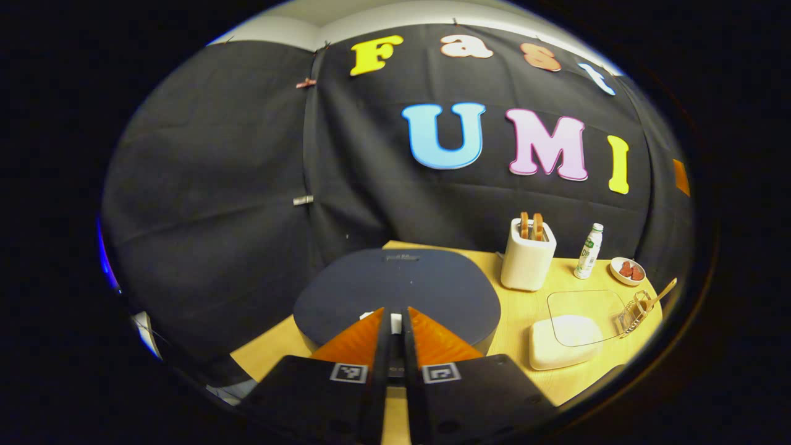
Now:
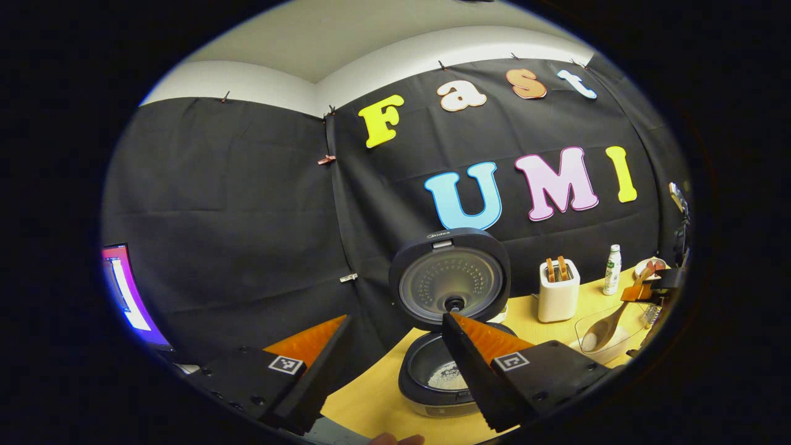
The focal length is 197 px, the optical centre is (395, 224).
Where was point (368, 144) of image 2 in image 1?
[353, 72]
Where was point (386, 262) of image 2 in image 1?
[347, 188]
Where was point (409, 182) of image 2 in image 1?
[386, 108]
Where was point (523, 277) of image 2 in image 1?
[490, 231]
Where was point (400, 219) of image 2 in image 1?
[368, 145]
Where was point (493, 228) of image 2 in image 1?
[468, 168]
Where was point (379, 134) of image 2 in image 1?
[366, 64]
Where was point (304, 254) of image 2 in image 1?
[260, 172]
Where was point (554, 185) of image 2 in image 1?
[544, 144]
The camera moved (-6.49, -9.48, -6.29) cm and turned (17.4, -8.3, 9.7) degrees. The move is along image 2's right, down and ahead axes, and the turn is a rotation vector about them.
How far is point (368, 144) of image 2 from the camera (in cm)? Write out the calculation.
In image 1: (353, 72)
Lens distortion: too large to triangulate
Depth by eye ≈ 98.2 cm
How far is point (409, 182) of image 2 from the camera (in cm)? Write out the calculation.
In image 1: (386, 108)
Lens distortion: too large to triangulate
Depth by eye ≈ 91.3 cm
